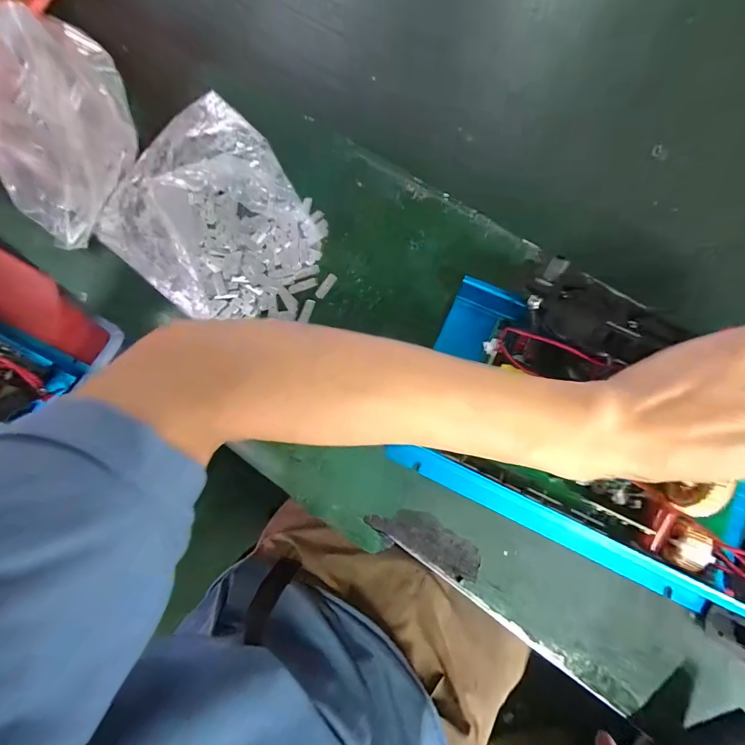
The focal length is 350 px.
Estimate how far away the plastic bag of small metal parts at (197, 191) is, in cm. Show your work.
Endpoints: (128, 172), (296, 317)
Actual size: about 20.9 cm
Apparent size = sqrt((296 - 128)^2 + (317 - 172)^2) = 222 px
Depth = focal length * actual size / apparent size = 350 * 20.9 / 222 = 33.0 cm
